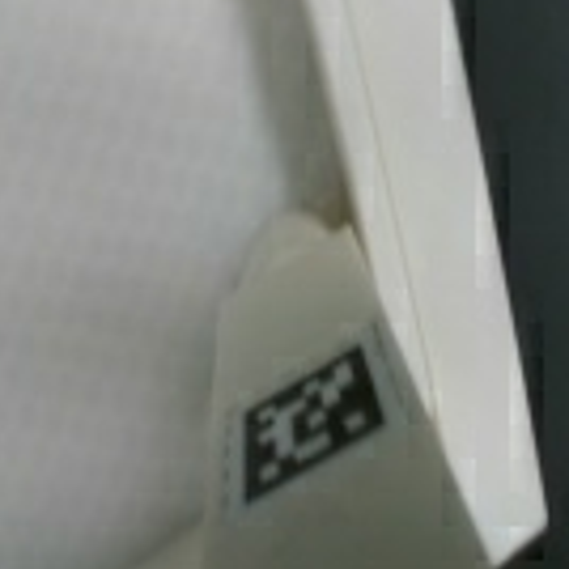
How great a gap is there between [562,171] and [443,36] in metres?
0.054

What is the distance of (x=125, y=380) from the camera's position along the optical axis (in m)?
0.177

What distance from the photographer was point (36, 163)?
0.552 ft

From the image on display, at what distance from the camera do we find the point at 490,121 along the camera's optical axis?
0.177m

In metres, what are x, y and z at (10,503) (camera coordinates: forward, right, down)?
(0.179, -0.072, 0.032)

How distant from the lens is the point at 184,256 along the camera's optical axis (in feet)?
0.568

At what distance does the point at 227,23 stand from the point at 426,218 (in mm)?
56

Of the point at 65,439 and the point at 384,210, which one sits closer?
the point at 384,210

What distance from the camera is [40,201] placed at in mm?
170

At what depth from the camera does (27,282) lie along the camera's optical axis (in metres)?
0.172

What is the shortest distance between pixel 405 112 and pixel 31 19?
0.293 feet

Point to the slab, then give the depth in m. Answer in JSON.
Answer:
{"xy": [44, 231], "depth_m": 0.171}

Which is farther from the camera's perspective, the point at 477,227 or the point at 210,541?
the point at 477,227

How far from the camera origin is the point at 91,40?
165 mm

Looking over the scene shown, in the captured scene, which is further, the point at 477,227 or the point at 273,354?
the point at 477,227

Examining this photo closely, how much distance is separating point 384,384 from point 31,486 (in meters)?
0.119

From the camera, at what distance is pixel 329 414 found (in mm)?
95

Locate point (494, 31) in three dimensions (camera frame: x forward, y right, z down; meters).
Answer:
(0.174, 0.055, -0.037)
